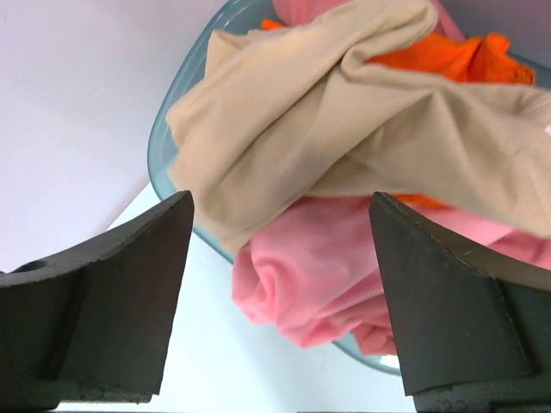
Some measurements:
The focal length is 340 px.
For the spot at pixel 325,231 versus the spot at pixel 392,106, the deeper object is the spot at pixel 325,231.
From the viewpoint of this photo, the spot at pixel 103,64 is 301 mm away.
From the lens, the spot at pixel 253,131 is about 206 mm away.
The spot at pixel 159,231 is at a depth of 110 mm.
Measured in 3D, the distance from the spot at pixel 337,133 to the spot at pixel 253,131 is 53 mm.
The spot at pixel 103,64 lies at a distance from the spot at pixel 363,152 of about 254 mm.
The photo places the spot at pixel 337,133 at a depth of 186 mm.
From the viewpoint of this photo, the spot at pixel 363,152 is 191 mm away.
